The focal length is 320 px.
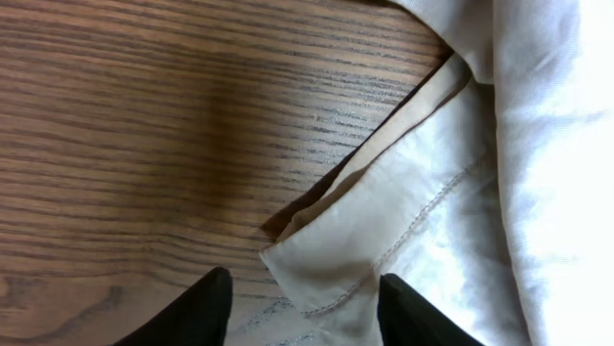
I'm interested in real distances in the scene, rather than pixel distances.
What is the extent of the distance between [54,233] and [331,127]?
0.109 m

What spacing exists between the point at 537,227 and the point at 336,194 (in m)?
0.065

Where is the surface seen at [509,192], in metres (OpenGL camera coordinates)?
(0.062, -0.006, -0.096)

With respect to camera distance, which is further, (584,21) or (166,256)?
(166,256)

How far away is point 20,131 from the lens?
0.109 meters

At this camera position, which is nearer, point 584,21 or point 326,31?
point 584,21

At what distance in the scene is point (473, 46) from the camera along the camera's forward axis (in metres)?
0.113

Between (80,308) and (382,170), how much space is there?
0.125 m

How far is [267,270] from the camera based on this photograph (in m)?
0.124

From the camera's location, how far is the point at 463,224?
11.6 centimetres

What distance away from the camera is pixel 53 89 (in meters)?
0.109

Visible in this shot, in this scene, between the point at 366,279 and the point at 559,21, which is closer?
the point at 559,21

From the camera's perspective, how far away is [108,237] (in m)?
0.117

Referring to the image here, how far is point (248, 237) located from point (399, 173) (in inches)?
2.44

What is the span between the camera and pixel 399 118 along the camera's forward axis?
0.121 m

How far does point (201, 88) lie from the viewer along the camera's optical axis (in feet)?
0.370

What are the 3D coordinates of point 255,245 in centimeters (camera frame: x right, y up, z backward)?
(-2.0, -2.8, -12.2)

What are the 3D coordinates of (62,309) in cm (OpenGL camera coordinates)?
(-9.2, -5.1, -11.8)

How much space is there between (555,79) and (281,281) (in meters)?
0.109

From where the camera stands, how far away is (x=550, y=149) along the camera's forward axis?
0.090 meters

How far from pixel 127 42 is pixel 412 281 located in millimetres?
133
